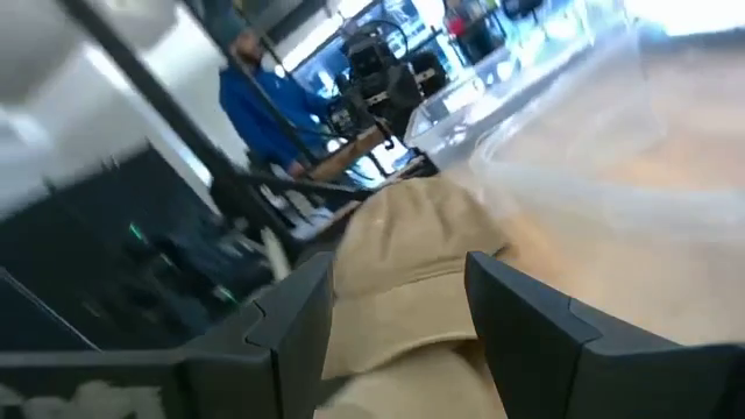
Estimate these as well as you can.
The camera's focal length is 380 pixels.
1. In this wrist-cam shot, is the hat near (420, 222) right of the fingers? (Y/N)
Y
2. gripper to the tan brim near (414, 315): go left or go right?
right
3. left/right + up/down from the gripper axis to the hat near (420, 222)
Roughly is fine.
4 centimeters to the right; 9 centimeters down
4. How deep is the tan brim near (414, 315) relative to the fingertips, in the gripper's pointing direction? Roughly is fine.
about 16 centimeters
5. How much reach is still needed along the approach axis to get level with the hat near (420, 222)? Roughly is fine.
about 26 centimeters
